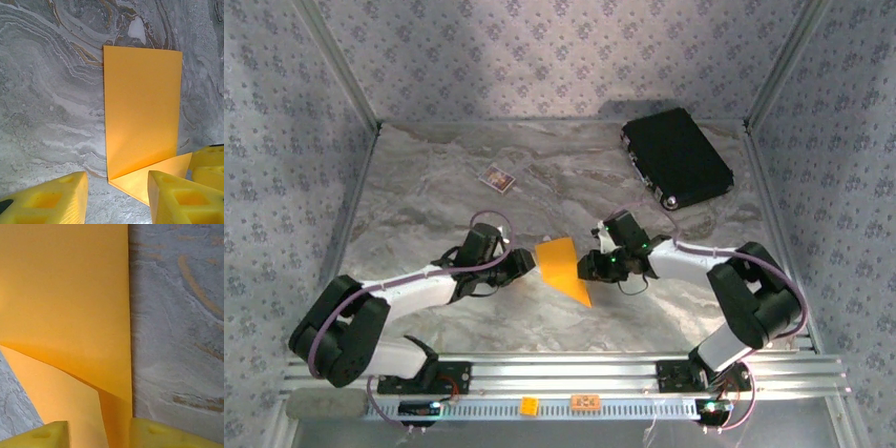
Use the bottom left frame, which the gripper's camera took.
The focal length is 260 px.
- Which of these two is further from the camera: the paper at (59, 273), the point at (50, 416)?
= point at (50, 416)
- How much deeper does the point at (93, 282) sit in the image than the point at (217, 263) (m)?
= 0.025
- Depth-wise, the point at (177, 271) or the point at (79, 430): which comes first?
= point at (177, 271)
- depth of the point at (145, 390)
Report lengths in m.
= 0.104
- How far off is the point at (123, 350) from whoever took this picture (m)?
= 0.104
